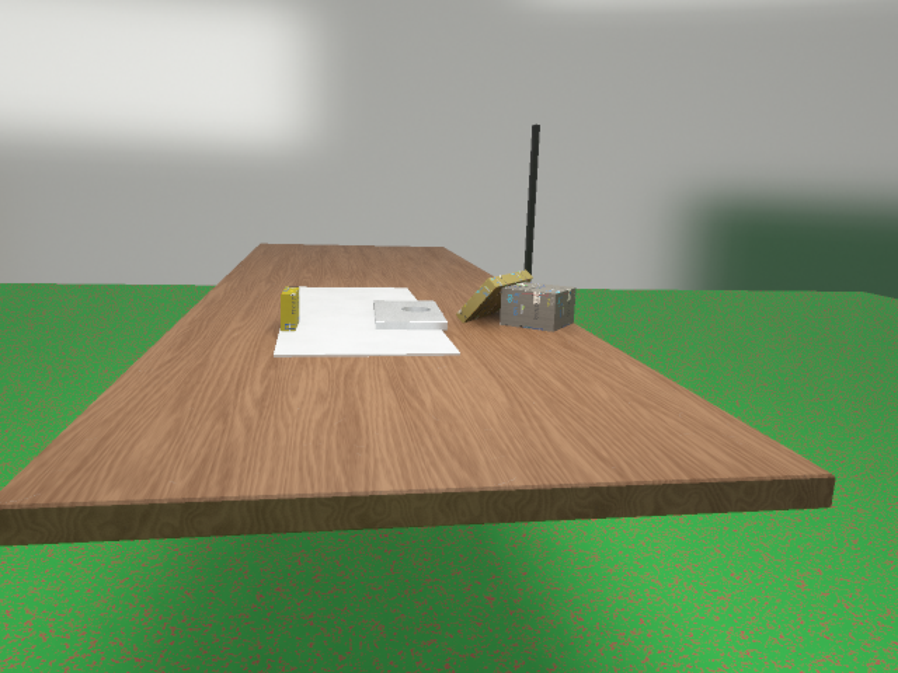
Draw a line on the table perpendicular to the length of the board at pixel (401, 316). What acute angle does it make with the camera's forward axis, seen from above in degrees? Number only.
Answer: 83
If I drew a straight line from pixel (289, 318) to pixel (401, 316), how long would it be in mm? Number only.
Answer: 160
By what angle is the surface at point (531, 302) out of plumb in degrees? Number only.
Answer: 0
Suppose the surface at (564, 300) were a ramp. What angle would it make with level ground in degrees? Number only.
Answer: 89
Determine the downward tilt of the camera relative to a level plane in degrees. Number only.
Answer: 12
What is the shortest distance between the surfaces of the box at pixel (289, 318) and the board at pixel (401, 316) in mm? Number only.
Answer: 104
